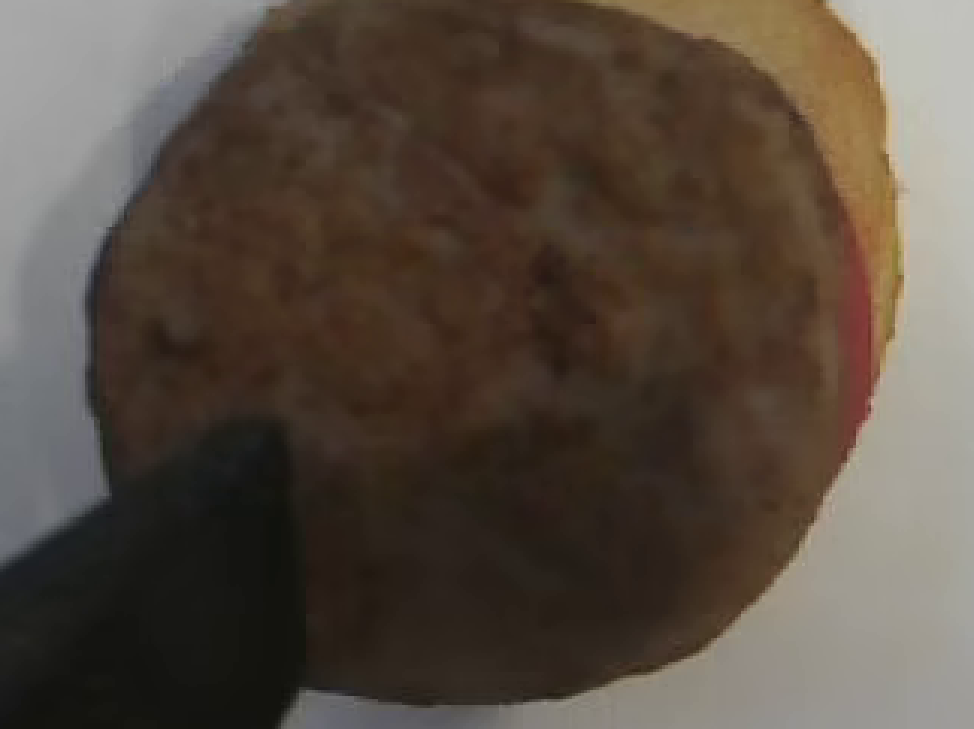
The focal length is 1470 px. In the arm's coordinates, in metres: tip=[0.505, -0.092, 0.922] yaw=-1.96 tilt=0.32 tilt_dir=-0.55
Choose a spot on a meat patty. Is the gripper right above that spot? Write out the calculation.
Meat patty: pixel (482, 337)
Where the gripper would land: (671, 416)
Offset right in the image ≈ -0.021 m
Offset up in the image ≈ 0.010 m
Image right, in the arm's axes = (cos(yaw), sin(yaw)) = (cos(-1.96), sin(-1.96)) = (-0.379, -0.925)
Image up, in the arm's axes = (-sin(yaw), cos(yaw)) = (0.925, -0.379)
Move = offset right × image right + offset up × image up = -0.021 × (-0.379, -0.925) + 0.010 × (0.925, -0.379) = (0.017, 0.016) m
Target = tip + move = (0.505, -0.092) + (0.017, 0.016) = (0.522, -0.076) m
Distance to move = √(0.017² + 0.016²) = 0.023 m
Lined up (within 0.02 m)? 0.023 ≥ 0.02, so no
